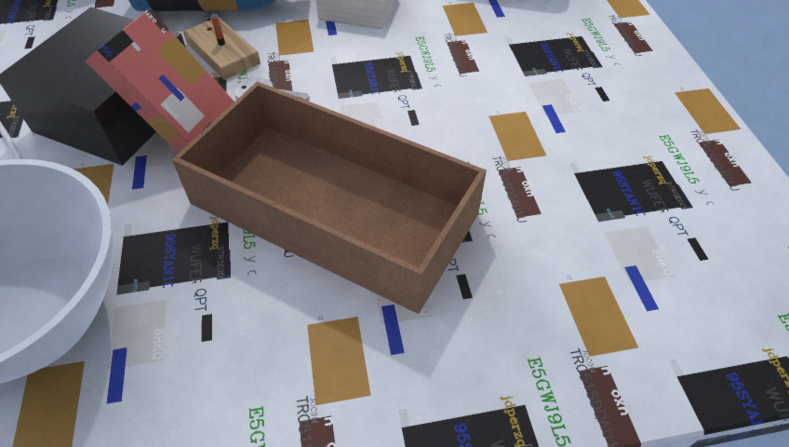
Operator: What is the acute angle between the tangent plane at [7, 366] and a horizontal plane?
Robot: Approximately 75°
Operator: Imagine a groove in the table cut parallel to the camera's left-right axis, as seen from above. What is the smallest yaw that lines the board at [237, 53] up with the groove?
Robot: Approximately 50°
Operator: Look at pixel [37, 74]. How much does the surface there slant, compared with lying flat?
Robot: Approximately 0°
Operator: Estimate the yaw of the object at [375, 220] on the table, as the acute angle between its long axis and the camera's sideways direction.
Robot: Approximately 29°
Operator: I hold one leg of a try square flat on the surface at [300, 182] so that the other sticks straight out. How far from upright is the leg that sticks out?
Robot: Approximately 0°
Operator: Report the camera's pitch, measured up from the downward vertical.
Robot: Approximately 38°
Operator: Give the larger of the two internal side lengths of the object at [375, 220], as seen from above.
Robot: Approximately 6.5 inches
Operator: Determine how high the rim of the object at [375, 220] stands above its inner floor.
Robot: Approximately 1.5 inches
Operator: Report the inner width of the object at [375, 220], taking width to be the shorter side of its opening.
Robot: Approximately 3.1 inches
